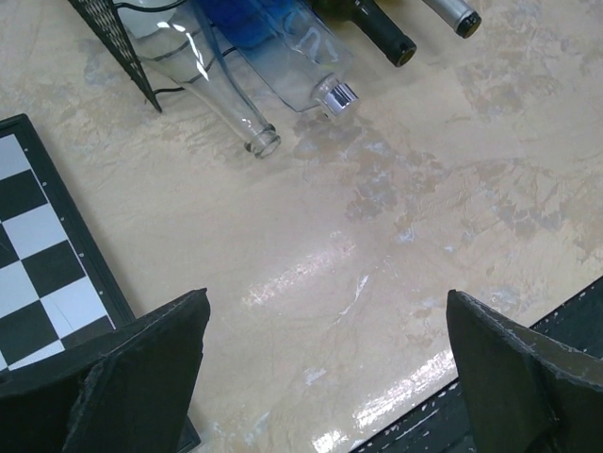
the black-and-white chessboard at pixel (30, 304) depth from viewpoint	31 cm
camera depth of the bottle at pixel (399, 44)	41 cm
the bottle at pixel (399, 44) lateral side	Right
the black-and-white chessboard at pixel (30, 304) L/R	Left
